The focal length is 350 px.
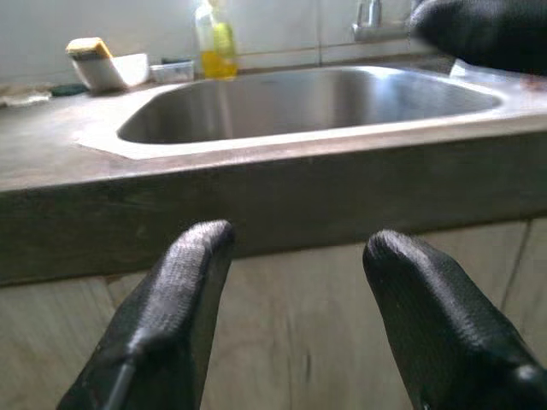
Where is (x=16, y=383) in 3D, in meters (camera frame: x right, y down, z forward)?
(-0.273, 0.186, 0.369)

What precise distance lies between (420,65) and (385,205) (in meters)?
0.519

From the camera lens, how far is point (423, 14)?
14.5cm

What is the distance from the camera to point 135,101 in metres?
0.542

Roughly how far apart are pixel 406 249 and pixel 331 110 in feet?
2.228

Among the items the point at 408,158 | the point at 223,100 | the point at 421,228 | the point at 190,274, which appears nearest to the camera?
the point at 190,274

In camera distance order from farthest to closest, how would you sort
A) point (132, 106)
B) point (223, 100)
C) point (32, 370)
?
point (223, 100)
point (132, 106)
point (32, 370)

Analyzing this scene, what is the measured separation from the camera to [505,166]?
0.267m

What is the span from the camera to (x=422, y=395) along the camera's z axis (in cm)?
7.2

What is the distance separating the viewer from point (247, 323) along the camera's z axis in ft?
1.160

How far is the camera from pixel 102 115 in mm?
458

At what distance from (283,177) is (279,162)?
0.45 inches

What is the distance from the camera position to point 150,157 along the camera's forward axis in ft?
0.911

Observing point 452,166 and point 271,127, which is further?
point 271,127

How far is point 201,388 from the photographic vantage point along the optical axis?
7.3 centimetres

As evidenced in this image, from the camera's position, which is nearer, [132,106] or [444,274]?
[444,274]

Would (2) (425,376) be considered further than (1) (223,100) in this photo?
No

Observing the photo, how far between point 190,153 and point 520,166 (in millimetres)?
258

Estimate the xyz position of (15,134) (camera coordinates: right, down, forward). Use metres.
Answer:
(-0.300, -0.083, 0.401)

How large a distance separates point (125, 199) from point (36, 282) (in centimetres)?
12.1

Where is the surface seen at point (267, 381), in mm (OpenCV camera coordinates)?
(-9, 204, 405)

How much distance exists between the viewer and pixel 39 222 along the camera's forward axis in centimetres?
25.3

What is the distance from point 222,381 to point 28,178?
0.289 m
